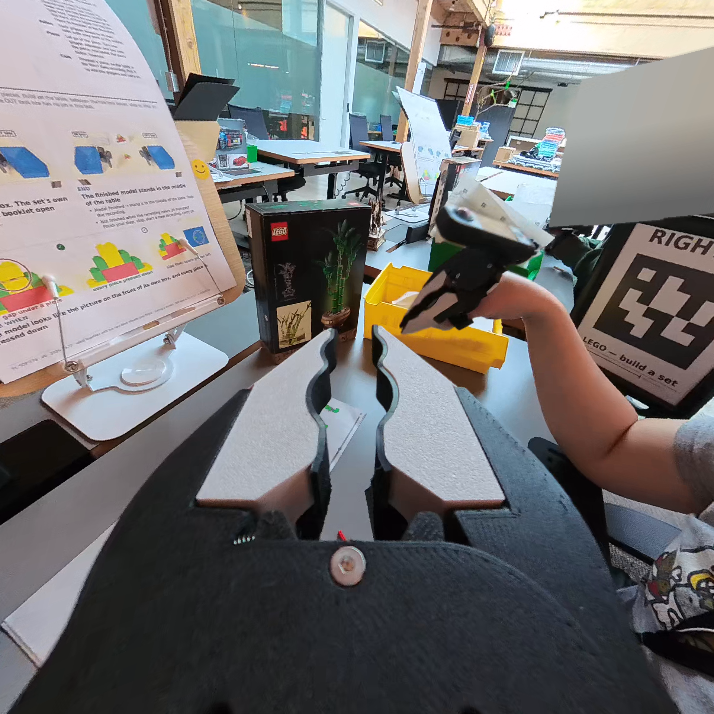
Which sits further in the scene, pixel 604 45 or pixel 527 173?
pixel 604 45

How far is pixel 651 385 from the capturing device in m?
0.552

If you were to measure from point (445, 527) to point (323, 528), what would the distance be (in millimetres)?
339

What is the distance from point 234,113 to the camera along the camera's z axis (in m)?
2.724

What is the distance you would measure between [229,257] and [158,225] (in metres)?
0.103

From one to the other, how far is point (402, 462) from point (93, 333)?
406 millimetres

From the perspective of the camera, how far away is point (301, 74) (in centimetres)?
491.3

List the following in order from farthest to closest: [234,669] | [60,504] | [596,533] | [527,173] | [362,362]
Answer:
[527,173]
[362,362]
[596,533]
[60,504]
[234,669]

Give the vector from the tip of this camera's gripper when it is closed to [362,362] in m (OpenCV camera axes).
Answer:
(0.011, 0.024, 0.444)

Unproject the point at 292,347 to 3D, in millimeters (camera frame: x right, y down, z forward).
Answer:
(-120, -17, 557)

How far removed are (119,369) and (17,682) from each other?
370 millimetres

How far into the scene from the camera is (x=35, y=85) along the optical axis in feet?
0.932

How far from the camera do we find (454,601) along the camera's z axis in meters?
0.046

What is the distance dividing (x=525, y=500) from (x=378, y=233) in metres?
1.053

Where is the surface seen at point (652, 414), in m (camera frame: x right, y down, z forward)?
(0.558, 0.109, 0.565)

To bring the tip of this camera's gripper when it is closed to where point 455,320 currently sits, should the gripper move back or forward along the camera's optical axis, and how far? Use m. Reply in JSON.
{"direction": "forward", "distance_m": 0.256}

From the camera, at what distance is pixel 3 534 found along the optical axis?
1.020 feet

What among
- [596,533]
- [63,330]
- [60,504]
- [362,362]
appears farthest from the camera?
[362,362]

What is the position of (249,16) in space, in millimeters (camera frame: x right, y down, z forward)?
(-1386, -4400, 3871)

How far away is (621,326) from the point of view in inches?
22.16

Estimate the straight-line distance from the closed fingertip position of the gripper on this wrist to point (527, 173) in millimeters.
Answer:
4037

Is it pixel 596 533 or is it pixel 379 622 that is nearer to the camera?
pixel 379 622

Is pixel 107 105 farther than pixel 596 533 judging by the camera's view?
No

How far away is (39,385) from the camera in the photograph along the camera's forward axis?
30.9 cm

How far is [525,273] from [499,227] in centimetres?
52.9

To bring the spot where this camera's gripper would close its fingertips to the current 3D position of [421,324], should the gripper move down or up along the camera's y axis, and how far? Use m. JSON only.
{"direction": "up", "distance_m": 0.031}

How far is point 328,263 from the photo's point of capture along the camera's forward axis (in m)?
0.500
